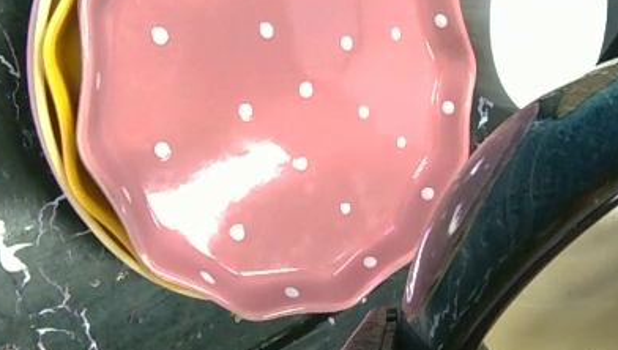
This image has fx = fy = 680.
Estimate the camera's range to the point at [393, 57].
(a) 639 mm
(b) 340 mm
b
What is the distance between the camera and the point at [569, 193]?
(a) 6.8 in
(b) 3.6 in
b
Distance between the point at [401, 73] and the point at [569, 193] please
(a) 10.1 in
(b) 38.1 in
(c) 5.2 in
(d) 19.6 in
a
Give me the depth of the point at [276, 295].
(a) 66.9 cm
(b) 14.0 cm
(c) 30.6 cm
c
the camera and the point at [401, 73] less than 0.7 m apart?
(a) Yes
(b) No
a
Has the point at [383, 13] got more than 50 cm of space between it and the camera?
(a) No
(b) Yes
a
